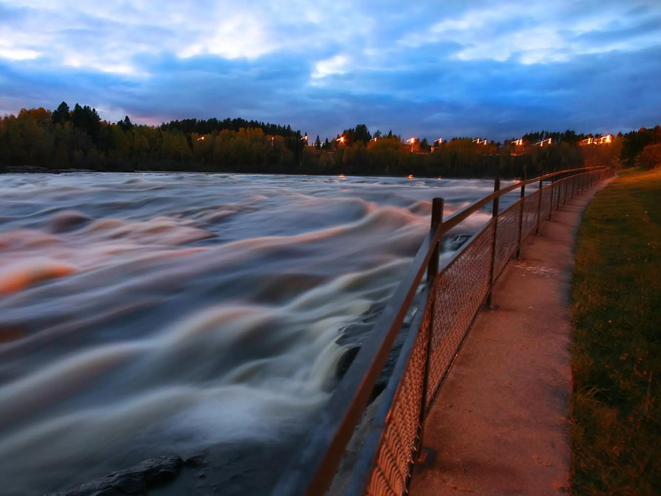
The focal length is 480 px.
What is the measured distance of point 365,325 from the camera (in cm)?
516

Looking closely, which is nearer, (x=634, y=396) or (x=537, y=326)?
(x=634, y=396)

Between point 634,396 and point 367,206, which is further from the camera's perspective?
point 367,206

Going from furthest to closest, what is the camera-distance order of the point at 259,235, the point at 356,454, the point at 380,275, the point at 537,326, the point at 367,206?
1. the point at 367,206
2. the point at 259,235
3. the point at 380,275
4. the point at 537,326
5. the point at 356,454

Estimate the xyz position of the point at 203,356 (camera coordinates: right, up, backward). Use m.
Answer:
(-1.29, -1.09, -4.82)

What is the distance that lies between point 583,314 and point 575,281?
4.29 ft

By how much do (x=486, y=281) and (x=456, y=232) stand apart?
6.29 m

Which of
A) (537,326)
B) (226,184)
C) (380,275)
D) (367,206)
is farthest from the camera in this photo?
(226,184)

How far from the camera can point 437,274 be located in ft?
7.93

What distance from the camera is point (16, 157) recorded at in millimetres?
66898

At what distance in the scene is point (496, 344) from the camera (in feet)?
13.1

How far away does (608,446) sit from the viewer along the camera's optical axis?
2.64 metres

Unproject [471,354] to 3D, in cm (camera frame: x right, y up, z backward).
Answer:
(111, -84, -381)

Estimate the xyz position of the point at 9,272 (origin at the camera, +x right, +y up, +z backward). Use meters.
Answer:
(-5.13, -0.40, -7.52)

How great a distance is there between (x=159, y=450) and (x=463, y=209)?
2.63m

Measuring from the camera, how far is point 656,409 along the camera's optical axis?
300 centimetres

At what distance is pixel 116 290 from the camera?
6715mm

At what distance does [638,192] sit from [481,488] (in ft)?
69.8

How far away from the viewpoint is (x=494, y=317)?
183 inches

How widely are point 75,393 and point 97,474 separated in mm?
1295

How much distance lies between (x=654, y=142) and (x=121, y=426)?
82.1 meters

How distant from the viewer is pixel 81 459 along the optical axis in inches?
129

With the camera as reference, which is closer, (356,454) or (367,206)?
(356,454)
